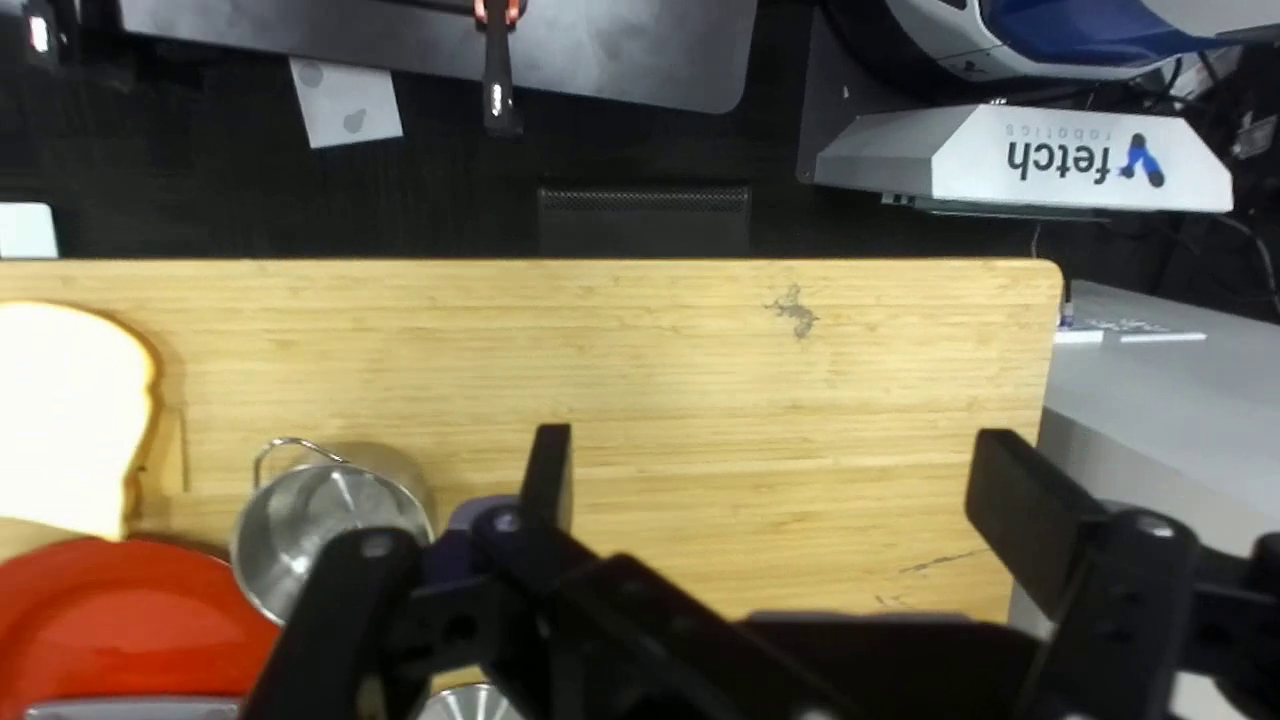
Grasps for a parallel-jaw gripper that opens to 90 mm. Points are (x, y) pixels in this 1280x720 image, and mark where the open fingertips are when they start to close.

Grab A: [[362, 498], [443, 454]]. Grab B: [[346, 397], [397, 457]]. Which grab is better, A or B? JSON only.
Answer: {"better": "A", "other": "finger_hits_object"}

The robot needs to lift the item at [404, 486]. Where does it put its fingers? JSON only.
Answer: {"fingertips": [[274, 437], [334, 500]]}

